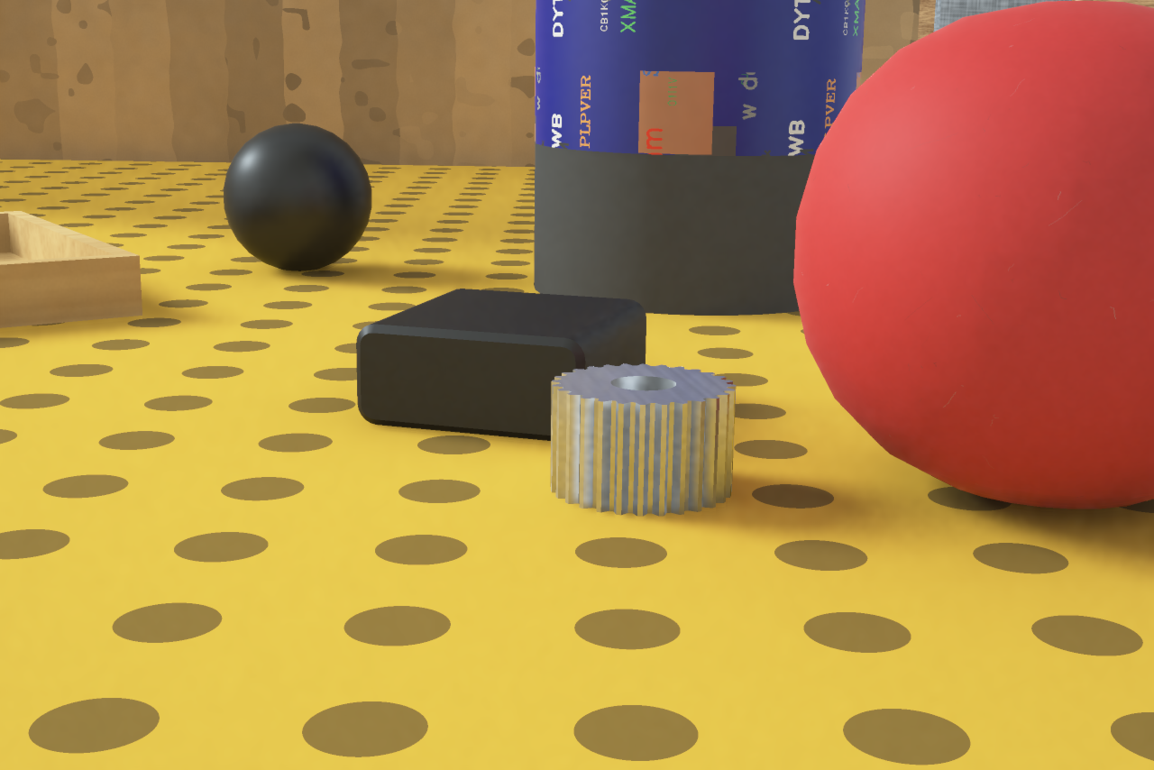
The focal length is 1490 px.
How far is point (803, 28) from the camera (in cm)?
36.7
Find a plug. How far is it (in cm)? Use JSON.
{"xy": [489, 358], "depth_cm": 25.4}
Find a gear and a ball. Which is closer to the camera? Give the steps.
Gear: at (642, 439), depth ~ 21.3 cm
Ball: at (297, 197), depth ~ 41.5 cm
Compare the depths: 21.3 < 41.5
Answer: gear
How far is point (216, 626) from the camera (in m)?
0.173
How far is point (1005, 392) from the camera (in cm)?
19.3
